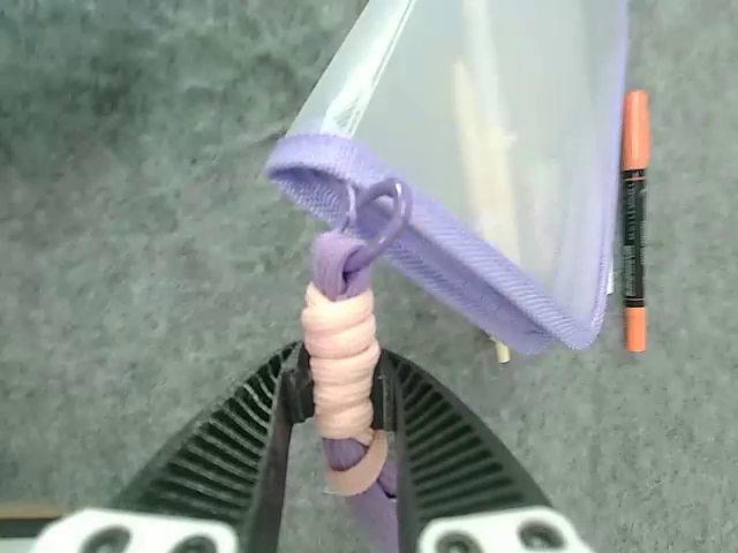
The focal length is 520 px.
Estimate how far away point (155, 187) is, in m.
0.206
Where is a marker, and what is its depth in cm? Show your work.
Pixel: (637, 118)
Edges: (635, 91), (635, 350)
Apparent size = 350 - 91 = 259 px
Physical size: about 14.2 cm
Distance = focal length * physical size / apparent size = 520 * 14.2 / 259 = 28.5 cm
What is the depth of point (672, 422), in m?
0.315
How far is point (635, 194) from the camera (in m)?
0.287
